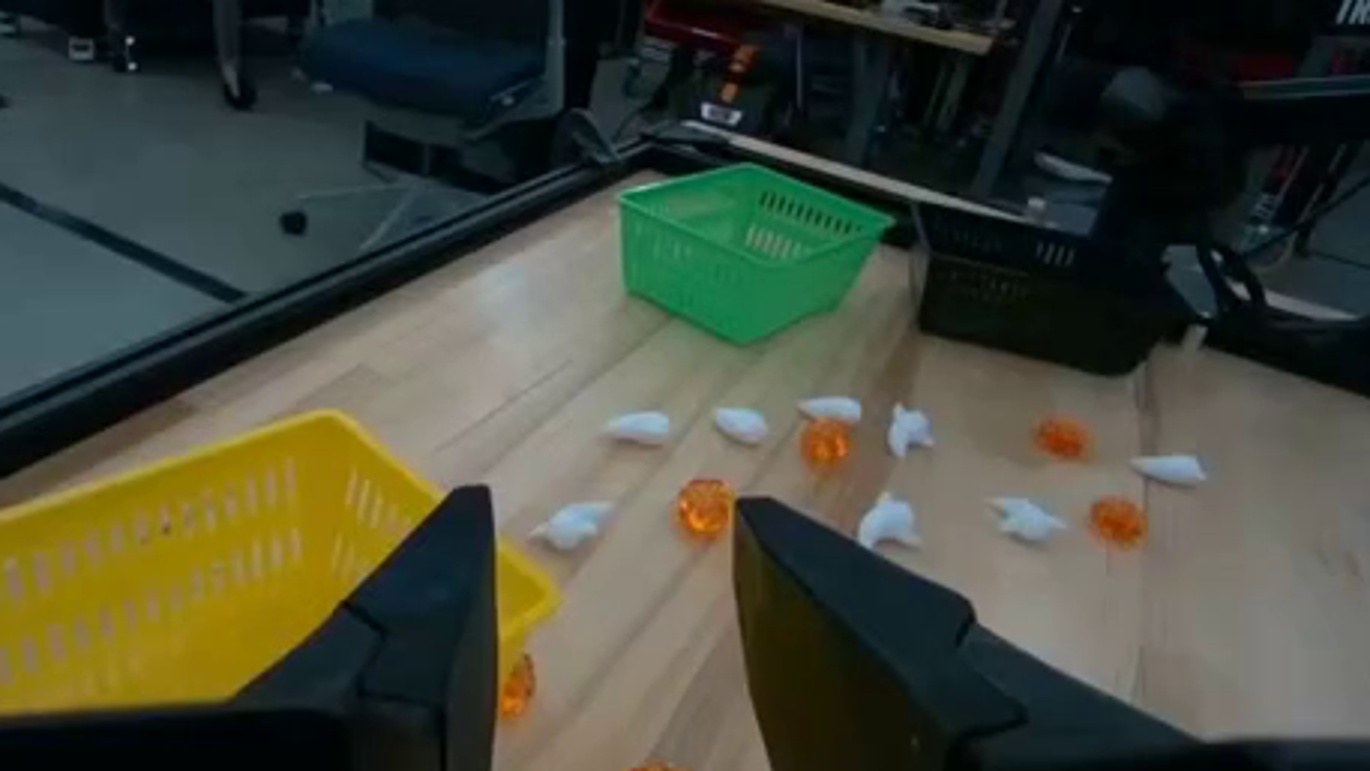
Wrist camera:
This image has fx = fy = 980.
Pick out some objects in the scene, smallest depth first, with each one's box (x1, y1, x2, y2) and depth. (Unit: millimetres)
1. small white plastic figurine: [531, 501, 615, 552], 369 mm
2. small white plastic figurine: [857, 492, 920, 549], 406 mm
3. small white plastic figurine: [606, 411, 672, 447], 435 mm
4. orange faceted ball: [1088, 498, 1148, 549], 437 mm
5. small white plastic figurine: [713, 408, 767, 447], 454 mm
6. orange faceted ball: [800, 420, 851, 471], 454 mm
7. small white plastic figurine: [887, 405, 935, 459], 475 mm
8. orange faceted ball: [1034, 417, 1091, 459], 498 mm
9. green plastic basket: [621, 165, 893, 345], 509 mm

